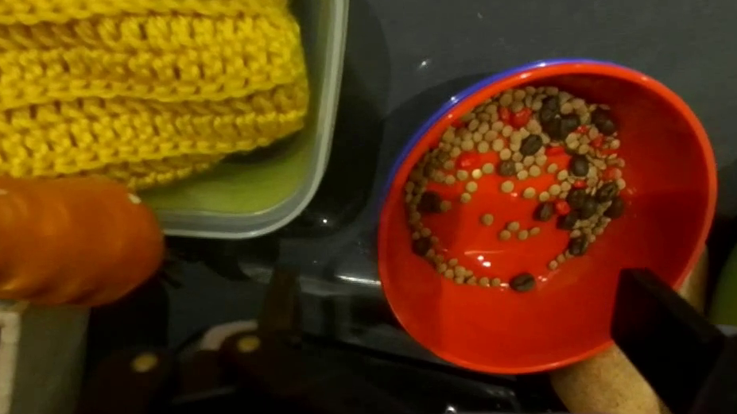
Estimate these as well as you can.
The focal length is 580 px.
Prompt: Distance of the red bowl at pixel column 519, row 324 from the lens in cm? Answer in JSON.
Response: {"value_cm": 28.6}

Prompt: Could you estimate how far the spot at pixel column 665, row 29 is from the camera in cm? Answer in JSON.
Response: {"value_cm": 25.7}

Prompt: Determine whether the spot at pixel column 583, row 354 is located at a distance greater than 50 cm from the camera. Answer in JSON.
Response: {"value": false}

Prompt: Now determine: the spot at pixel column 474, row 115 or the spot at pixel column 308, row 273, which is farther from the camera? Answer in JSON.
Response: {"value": "spot at pixel column 308, row 273"}

